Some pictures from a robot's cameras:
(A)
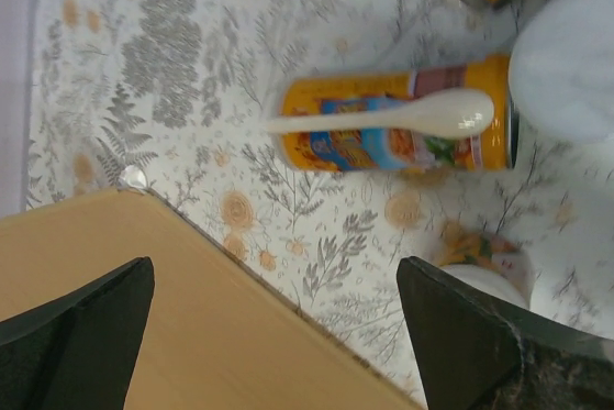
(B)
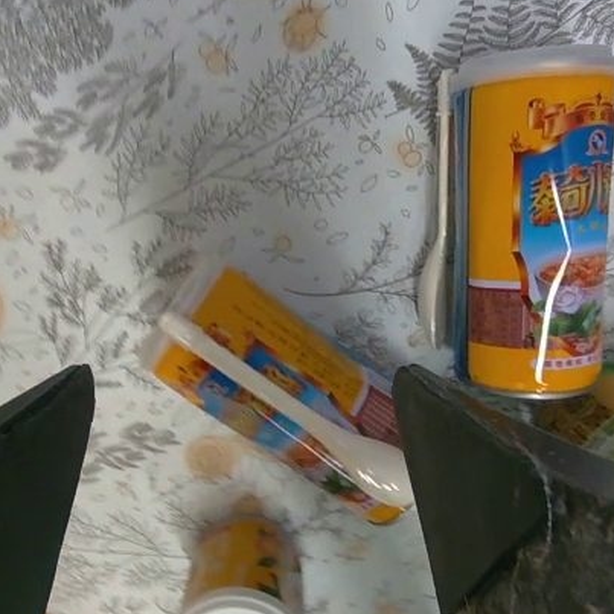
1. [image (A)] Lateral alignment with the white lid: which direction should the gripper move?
right
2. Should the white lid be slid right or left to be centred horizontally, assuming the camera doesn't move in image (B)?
left
